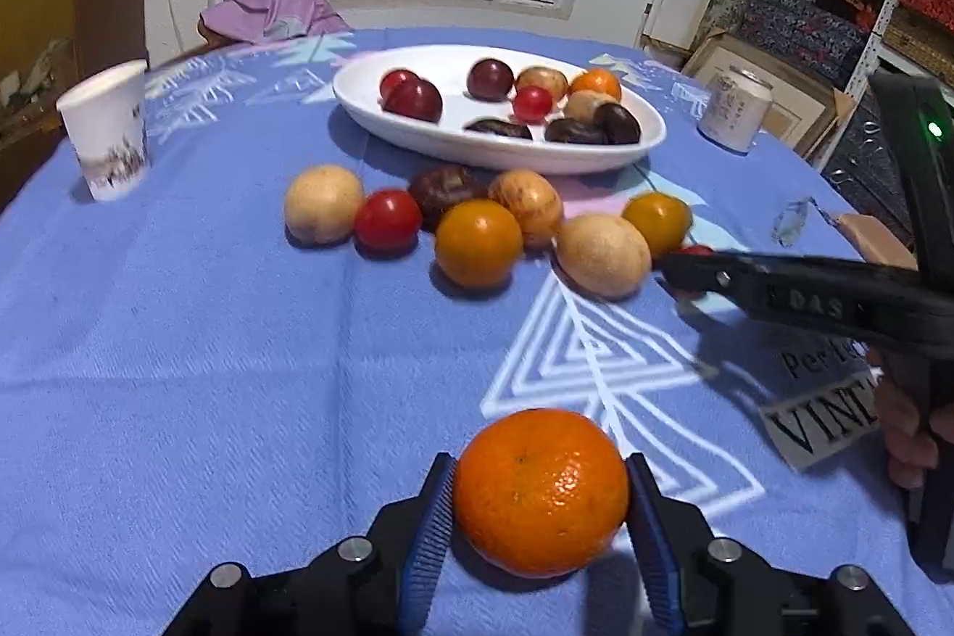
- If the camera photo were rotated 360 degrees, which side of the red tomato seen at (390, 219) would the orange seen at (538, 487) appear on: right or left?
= right
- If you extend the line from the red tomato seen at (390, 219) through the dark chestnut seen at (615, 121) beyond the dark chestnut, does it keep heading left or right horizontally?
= right
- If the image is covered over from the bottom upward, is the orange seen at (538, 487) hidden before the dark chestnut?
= yes
